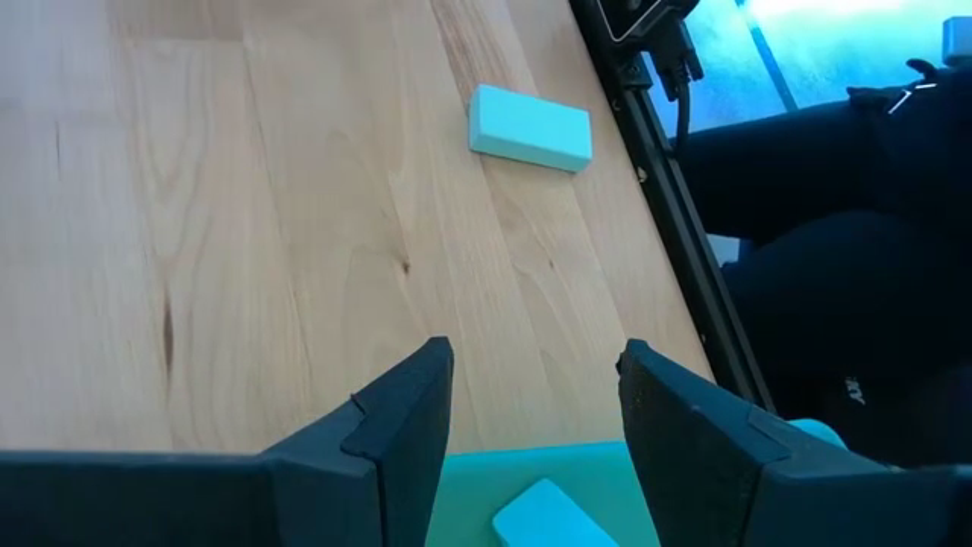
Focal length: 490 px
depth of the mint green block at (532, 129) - 24 centimeters.
